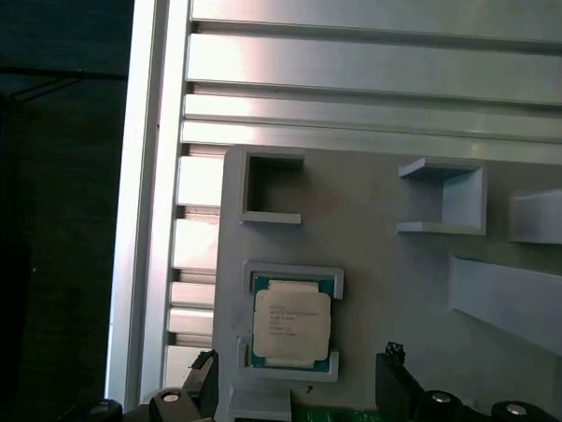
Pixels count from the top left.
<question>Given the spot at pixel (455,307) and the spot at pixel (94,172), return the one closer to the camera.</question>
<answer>The spot at pixel (455,307)</answer>
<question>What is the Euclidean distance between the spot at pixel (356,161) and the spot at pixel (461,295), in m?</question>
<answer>0.099 meters</answer>
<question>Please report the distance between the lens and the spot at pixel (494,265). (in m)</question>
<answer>0.183 meters</answer>
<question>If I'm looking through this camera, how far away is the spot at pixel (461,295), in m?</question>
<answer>0.212 meters</answer>
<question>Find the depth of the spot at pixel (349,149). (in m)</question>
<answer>0.234 meters</answer>
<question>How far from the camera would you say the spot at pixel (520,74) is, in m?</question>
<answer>0.235 meters</answer>
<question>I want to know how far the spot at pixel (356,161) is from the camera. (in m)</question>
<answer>0.226 meters</answer>
